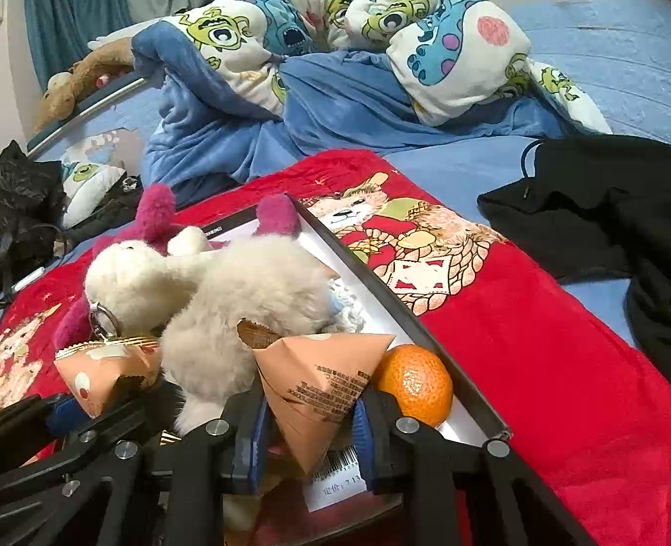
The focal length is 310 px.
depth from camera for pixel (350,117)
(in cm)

62.9 cm

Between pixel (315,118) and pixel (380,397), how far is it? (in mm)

669 mm

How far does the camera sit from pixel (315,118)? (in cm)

63.3 cm

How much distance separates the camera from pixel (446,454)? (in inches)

2.5 in

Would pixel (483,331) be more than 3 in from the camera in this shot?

yes

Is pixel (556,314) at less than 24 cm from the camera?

yes

